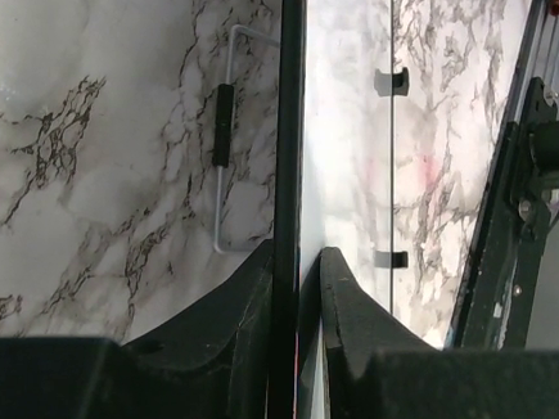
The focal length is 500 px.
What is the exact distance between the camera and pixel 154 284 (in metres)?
0.298

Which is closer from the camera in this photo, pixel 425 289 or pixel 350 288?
pixel 350 288

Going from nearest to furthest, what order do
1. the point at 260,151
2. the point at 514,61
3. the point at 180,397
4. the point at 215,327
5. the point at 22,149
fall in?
the point at 180,397 < the point at 215,327 < the point at 22,149 < the point at 260,151 < the point at 514,61

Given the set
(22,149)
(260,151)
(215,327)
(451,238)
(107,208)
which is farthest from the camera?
(451,238)

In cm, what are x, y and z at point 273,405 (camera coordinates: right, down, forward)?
(-0.1, 4.3, 11.3)

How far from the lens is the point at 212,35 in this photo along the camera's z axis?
0.333 m

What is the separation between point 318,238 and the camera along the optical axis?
131 mm

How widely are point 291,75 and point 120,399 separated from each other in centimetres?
9.3

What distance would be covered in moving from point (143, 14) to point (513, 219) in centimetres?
46.2

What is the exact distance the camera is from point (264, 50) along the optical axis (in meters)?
0.358

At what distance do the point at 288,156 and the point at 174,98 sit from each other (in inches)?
8.44

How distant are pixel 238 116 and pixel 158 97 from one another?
5.7 cm

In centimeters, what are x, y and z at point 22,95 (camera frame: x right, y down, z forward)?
(-12.9, -5.7, 26.0)

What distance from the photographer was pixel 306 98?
0.123 meters

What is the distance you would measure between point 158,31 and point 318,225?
226 mm

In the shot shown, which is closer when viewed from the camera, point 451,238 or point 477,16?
point 451,238

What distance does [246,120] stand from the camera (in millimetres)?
345

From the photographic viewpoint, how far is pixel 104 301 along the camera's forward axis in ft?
0.919

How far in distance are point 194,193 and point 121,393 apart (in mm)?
280

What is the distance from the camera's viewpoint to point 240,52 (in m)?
0.346

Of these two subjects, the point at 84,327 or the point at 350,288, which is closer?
the point at 350,288

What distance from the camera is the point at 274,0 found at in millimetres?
367

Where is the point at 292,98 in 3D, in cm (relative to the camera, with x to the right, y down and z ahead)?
(0.3, -2.6, 11.9)
